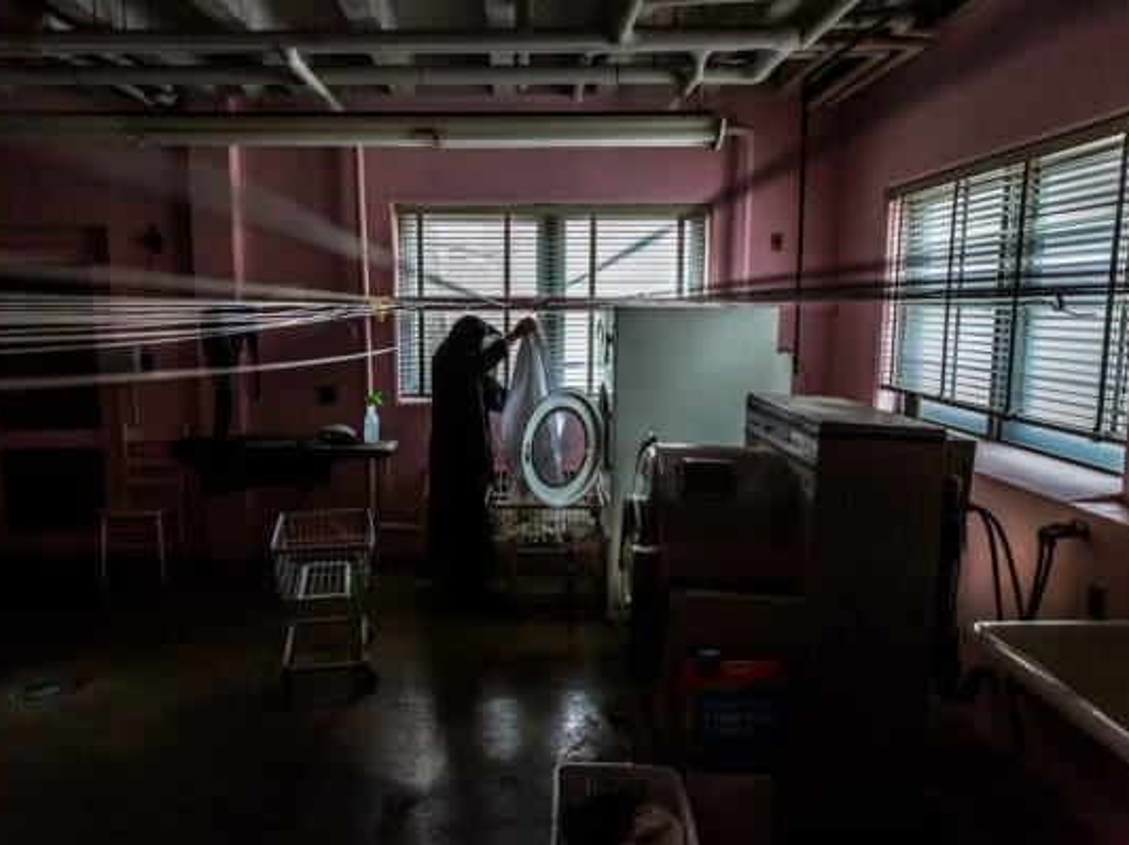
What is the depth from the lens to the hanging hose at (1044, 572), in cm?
242.4
